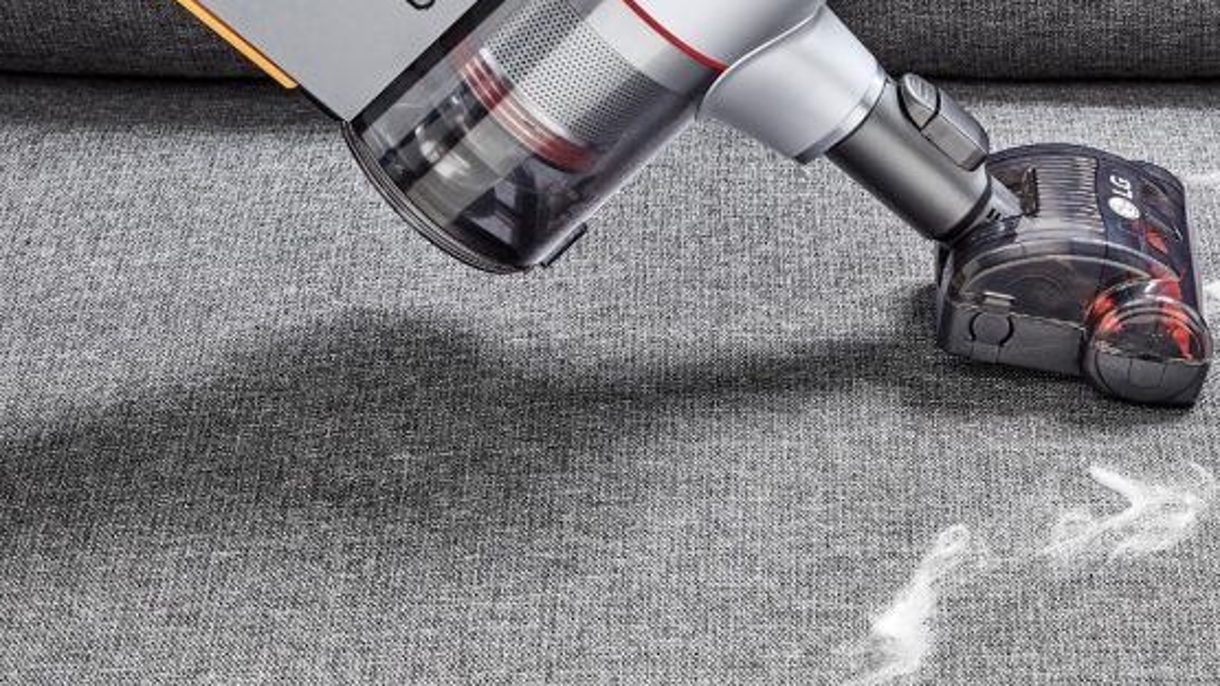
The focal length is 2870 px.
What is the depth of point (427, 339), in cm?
106.0
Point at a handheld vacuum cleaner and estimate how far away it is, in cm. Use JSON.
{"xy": [645, 7], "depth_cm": 96.9}
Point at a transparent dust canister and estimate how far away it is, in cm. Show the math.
Position in the image: (526, 115)
Edge pixels: (401, 212), (642, 18)
Size in the image = sqrt((642 - 401)^2 + (212 - 18)^2) = 309 px
Physical size: about 10.7 cm
Depth = focal length * physical size / size in the image = 2870 * 10.7 / 309 = 99.4 cm
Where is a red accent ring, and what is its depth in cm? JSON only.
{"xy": [636, 3], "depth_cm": 96.9}
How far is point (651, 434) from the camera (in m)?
1.013
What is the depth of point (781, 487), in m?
0.988
